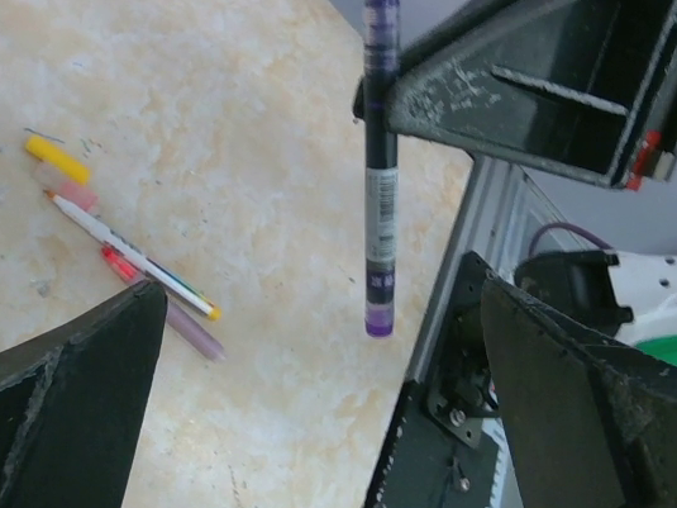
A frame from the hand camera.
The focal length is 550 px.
Q: How much reach is still needed along the approach axis to get level with the thin white pen seen at (90, 223)? A rough figure will do.
A: 0.14 m
Q: Give me the fingertip distance to the yellow cap seen at (42, 147). A rough figure will do.
A: 0.26 m
Q: How far am I from the purple pen seen at (199, 337), measured at the fingertips? A rough figure will do.
A: 0.23 m
